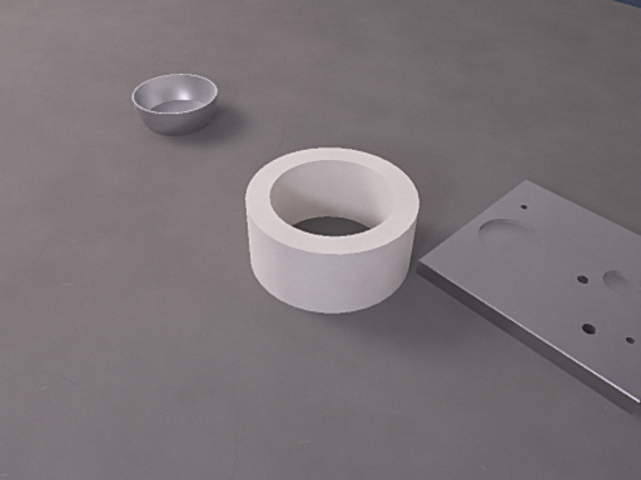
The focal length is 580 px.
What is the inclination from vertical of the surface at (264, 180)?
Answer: 89°
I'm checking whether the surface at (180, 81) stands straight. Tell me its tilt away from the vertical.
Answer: 8°
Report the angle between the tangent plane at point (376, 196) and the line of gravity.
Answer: 0°
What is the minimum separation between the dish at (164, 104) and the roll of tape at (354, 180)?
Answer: 0.125 m
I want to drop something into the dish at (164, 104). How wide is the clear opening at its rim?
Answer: 0.067 m
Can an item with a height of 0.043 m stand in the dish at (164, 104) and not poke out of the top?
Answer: No
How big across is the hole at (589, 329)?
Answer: 0.008 m
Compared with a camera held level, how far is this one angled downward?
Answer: 42°
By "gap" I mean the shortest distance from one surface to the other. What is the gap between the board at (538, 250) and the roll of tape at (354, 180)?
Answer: 0.005 m
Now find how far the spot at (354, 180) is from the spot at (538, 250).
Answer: 0.128 m
